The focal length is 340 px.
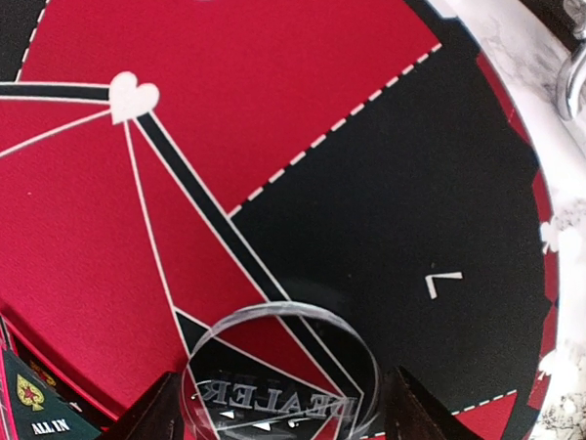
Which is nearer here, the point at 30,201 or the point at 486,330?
the point at 30,201

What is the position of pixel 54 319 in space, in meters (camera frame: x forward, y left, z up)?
(0.087, 0.077, -0.032)

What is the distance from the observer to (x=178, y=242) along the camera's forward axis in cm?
9.0

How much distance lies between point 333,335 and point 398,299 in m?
0.023

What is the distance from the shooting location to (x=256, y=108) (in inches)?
3.54

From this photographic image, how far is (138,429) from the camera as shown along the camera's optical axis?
0.201 feet

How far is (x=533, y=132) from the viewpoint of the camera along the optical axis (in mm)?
104

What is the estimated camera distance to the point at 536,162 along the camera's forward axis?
10.3cm

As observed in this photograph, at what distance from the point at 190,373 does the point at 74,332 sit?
40 mm

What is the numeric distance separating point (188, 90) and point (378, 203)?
2.50 inches

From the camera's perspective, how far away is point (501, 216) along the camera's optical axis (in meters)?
0.102

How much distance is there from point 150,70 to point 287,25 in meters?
0.042

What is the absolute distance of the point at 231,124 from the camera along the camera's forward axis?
89 mm

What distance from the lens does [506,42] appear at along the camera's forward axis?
100 millimetres

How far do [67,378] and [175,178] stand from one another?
0.079m

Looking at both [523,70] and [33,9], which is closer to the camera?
[33,9]

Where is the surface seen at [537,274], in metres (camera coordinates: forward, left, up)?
(0.106, -0.095, -0.021)

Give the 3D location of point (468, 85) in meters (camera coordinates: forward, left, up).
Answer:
(0.097, -0.059, 0.045)

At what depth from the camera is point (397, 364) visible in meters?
0.101
